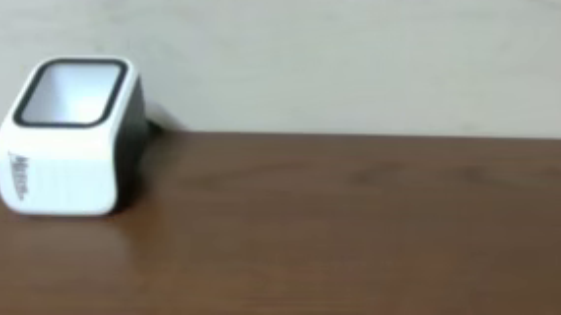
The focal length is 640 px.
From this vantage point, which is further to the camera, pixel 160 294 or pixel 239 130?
pixel 239 130

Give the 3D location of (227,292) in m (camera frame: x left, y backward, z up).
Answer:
(0.032, -0.393, -0.083)

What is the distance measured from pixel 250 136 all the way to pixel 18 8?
0.734 ft

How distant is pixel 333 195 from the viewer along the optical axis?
495 mm

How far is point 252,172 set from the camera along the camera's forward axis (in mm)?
541

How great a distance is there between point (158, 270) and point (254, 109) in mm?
224

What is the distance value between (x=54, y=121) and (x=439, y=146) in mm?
316

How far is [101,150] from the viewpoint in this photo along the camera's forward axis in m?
0.462

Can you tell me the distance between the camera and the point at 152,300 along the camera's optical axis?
1.286 feet

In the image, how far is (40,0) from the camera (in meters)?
0.589

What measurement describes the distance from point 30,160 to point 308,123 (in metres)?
0.241

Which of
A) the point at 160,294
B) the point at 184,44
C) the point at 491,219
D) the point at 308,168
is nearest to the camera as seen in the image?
the point at 160,294

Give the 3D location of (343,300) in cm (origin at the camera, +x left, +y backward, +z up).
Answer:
(-3.9, -37.8, -8.6)

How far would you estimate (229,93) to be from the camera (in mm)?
600

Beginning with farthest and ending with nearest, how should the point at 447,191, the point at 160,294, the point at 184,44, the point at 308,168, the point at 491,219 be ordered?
the point at 184,44 > the point at 308,168 > the point at 447,191 > the point at 491,219 > the point at 160,294

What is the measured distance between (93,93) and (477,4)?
1.039 feet

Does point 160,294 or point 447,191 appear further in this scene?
point 447,191

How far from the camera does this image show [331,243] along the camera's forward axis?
0.437 metres

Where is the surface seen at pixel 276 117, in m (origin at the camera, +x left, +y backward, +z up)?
(0.001, -0.602, 0.036)

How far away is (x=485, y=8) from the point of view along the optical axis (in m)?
0.536

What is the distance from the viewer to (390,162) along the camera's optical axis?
0.544 m

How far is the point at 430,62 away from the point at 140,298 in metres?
0.321

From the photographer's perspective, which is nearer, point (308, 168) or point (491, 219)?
point (491, 219)
